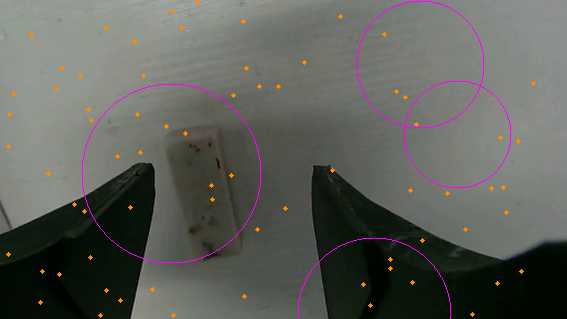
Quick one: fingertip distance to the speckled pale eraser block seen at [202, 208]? About 2.8 cm from the speckled pale eraser block seen at [202, 208].
